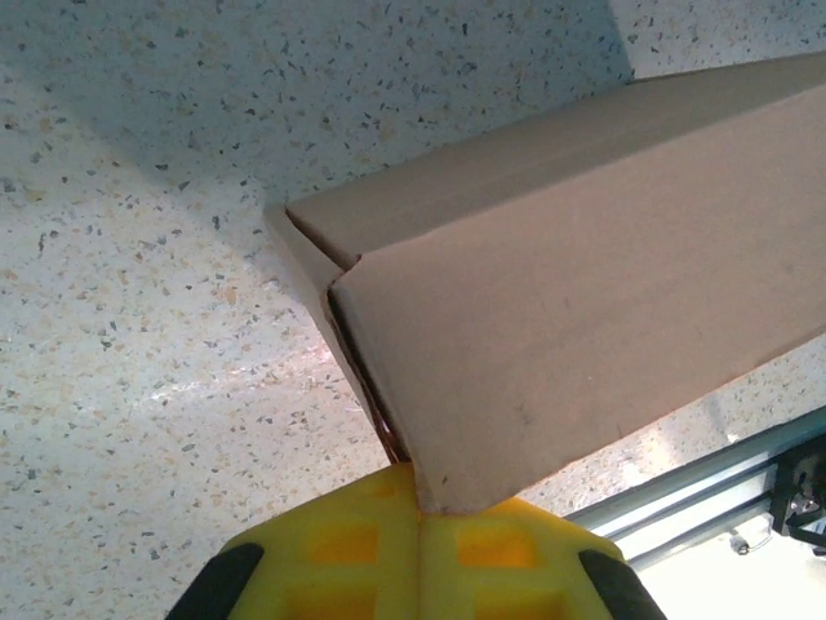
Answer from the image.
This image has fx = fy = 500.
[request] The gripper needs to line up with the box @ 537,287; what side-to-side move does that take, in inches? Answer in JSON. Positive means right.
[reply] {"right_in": 0.7}
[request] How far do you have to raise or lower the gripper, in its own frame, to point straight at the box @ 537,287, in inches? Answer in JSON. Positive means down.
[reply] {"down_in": -1.6}
